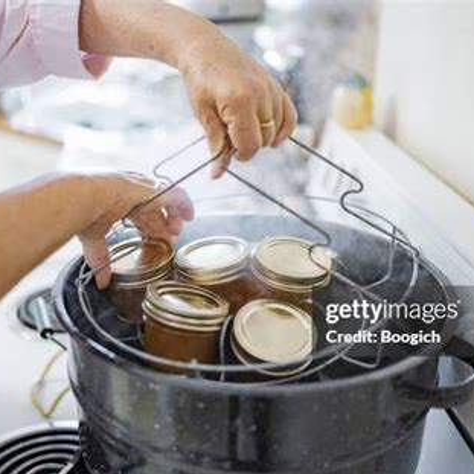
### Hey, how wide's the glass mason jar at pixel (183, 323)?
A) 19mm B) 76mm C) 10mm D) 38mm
B)

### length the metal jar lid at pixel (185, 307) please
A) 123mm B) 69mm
B)

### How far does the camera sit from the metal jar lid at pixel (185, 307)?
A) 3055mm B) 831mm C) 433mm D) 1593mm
B)

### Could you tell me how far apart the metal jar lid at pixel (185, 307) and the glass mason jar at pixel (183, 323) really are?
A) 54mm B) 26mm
B)

